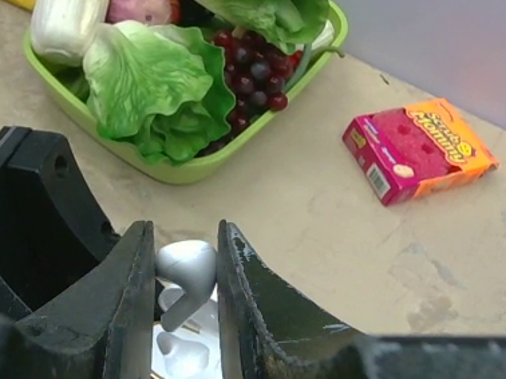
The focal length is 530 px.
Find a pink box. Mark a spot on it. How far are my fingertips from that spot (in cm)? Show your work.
Where the fingertips would meet: pixel (186, 233), depth ≈ 14.9 cm
Pink box: pixel (419, 147), depth ≈ 60.8 cm
Ahead = object depth - fingertip depth = 60.8 - 14.9 = 45.9 cm
Right of the fingertips ≈ 26.6 cm
Down from the fingertips ≈ -4.4 cm
Straight-line distance = sqrt(ahead^2 + right^2 + down^2) = sqrt(45.9^2 + 26.6^2 + (-4.4)^2) = 53.2 cm
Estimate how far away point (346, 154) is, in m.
0.64
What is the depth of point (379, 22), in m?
0.69
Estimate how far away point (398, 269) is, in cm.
55.9
